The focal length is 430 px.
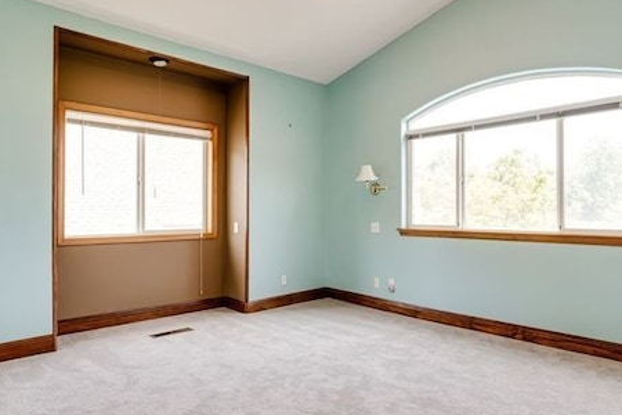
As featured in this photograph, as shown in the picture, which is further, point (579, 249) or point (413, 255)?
point (413, 255)

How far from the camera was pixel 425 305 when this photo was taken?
4.77 m

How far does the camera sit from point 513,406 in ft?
8.74

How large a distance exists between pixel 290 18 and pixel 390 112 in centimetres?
158

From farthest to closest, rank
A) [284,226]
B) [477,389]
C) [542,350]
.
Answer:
[284,226] > [542,350] > [477,389]

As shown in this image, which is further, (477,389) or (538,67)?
(538,67)

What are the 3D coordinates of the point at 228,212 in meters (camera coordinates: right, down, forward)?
(-1.03, 0.07, 5.39)

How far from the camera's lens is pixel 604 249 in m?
3.58

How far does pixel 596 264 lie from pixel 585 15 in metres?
2.11

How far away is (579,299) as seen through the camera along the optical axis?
3.71 m

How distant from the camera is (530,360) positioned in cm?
348

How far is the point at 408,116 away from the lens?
5020 mm

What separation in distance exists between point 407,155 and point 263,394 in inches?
129

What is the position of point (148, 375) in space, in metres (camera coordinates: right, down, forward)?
(-1.19, 1.23, 3.13)

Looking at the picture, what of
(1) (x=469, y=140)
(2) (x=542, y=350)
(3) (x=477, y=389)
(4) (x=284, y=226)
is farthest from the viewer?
(4) (x=284, y=226)

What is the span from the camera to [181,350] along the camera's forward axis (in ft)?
12.1

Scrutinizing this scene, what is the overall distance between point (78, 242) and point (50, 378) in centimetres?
157

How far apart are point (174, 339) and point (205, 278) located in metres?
1.34

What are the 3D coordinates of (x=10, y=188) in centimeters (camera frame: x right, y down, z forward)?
(-242, -15, 347)

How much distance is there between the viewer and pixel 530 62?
4.04 meters

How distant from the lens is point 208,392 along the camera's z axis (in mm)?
2852

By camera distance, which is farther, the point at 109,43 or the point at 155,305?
the point at 155,305

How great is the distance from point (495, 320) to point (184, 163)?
150 inches
